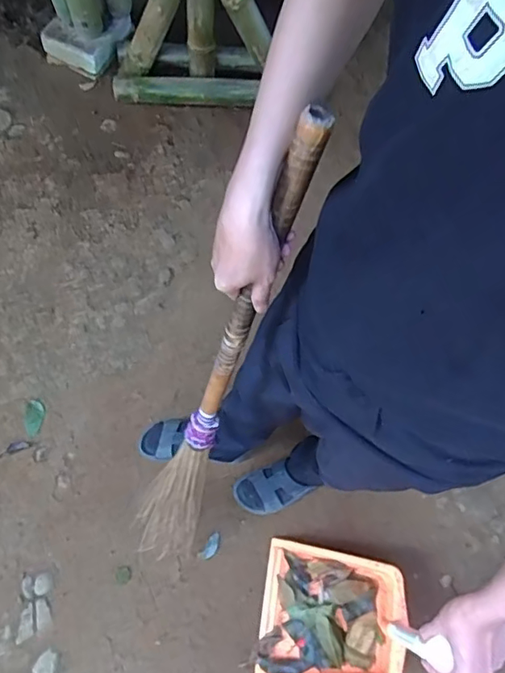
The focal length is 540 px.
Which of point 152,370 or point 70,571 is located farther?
point 152,370

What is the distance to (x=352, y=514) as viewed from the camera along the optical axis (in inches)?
53.53

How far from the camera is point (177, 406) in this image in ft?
4.758

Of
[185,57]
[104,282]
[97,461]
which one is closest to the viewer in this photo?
[97,461]

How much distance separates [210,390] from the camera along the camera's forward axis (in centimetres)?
74.1

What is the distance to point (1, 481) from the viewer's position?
1.368 metres

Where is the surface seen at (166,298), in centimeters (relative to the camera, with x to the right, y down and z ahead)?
(-25.0, -10.9, 156.1)

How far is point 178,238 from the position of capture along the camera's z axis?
5.405 ft

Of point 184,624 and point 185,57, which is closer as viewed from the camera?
point 184,624

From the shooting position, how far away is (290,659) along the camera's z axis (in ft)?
3.997

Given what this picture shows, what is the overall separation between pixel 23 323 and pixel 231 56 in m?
1.124

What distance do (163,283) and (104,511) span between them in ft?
2.126

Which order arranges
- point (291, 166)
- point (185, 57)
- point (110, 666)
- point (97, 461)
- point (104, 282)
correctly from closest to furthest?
point (291, 166) < point (110, 666) < point (97, 461) < point (104, 282) < point (185, 57)

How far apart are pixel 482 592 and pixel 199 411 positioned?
1.413ft

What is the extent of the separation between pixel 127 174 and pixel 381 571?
1.366 metres

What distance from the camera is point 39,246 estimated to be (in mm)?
1594

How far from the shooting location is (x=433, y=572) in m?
1.327

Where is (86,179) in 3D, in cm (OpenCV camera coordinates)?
(-52.3, -49.5, 168.9)

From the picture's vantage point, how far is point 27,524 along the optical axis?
1.330 m

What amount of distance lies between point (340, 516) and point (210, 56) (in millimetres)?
1491

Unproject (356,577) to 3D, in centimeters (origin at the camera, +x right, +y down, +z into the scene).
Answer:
(25.0, 58.0, 129.0)

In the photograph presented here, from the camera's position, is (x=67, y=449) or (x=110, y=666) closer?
(x=110, y=666)

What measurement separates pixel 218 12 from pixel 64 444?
54.37 inches
